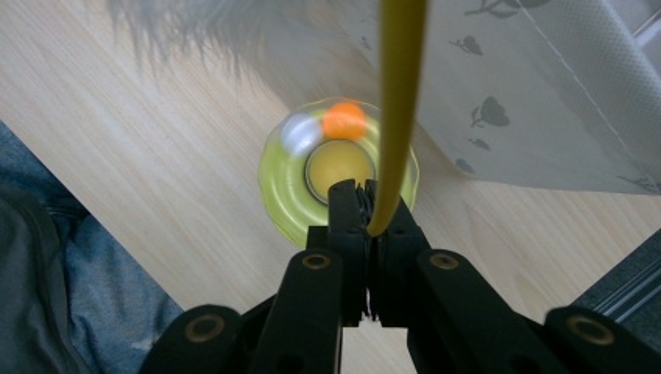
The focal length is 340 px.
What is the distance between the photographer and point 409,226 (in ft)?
0.280

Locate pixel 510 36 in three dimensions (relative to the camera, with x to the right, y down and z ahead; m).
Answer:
(0.073, -0.061, 0.137)

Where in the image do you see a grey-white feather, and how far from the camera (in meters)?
(180, 24), 0.288 meters

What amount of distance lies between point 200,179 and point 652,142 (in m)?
0.291

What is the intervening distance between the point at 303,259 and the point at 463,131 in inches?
7.66

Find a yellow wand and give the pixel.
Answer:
[399, 94]

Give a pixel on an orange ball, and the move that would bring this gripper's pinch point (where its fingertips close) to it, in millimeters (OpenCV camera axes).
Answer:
[345,120], offset (-1, -38, 50)

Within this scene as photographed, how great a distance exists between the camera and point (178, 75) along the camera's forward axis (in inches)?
11.48

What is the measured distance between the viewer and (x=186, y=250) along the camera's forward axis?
0.995ft

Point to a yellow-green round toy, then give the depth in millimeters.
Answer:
(281,183), 164 millimeters

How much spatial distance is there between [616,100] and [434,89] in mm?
114

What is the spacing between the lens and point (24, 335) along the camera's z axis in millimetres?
291

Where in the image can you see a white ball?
[300,133]

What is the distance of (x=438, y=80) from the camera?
20.9 centimetres

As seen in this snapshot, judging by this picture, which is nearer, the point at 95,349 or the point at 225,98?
the point at 225,98

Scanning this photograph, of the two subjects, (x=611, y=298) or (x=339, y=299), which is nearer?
(x=339, y=299)

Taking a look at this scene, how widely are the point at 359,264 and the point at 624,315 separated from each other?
128.8 centimetres

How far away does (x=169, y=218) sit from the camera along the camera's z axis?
301 mm

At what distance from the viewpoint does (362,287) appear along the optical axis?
0.085 meters

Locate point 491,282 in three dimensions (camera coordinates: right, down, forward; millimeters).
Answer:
(152, 90, 316)

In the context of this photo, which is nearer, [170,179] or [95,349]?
[170,179]

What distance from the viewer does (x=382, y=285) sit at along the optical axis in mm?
82
